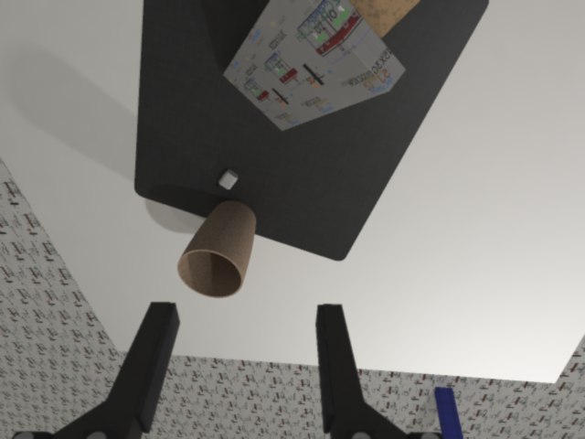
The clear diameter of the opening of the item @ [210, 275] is 76 mm.
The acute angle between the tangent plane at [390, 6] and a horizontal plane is 0°.
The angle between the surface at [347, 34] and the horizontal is 40°.
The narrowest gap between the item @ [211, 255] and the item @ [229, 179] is 15 mm.
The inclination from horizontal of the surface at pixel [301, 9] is 50°.
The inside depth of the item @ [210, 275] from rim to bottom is 112 mm.
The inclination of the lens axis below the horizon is 53°.
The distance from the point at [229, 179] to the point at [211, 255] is 110 mm.
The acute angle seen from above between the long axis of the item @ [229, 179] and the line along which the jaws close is 55°.
